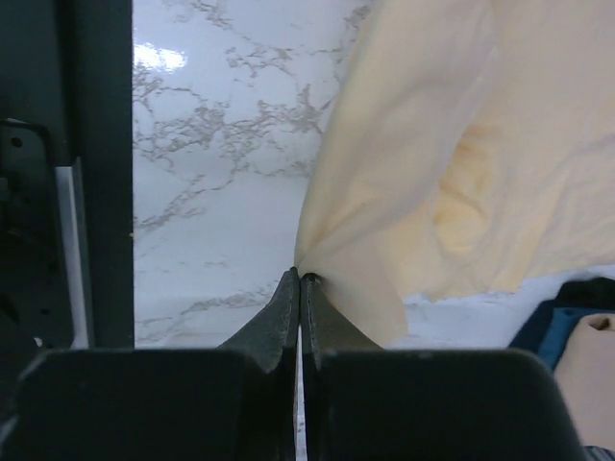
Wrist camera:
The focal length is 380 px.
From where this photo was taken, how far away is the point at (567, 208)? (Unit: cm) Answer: approximately 36 cm
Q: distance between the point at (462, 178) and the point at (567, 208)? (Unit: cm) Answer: approximately 14 cm
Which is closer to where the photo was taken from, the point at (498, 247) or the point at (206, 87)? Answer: the point at (206, 87)
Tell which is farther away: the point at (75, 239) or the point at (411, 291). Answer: the point at (411, 291)
